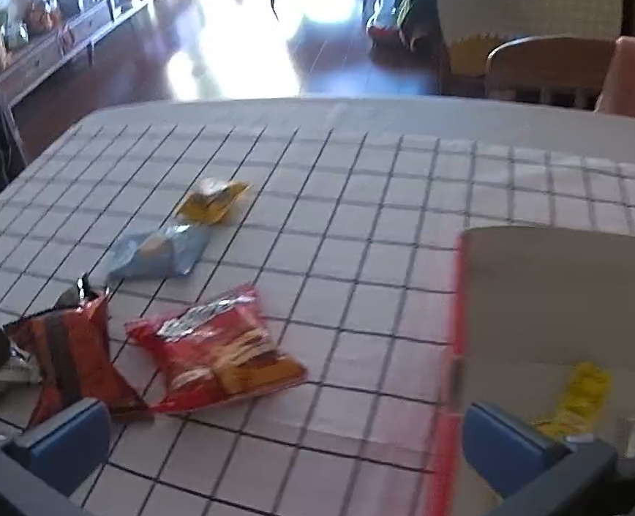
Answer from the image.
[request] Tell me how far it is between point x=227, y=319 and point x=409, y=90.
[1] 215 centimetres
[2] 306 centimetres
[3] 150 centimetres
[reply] 1
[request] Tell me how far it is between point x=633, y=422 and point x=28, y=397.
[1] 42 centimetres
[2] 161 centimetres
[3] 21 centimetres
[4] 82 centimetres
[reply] 1
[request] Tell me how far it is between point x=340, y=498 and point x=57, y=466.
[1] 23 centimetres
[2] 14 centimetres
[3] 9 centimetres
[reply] 1
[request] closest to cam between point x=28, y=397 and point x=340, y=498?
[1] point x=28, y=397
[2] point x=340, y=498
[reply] 2
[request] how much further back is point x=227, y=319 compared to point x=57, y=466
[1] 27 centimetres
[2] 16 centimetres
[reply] 1
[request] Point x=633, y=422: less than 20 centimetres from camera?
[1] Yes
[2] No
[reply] 2
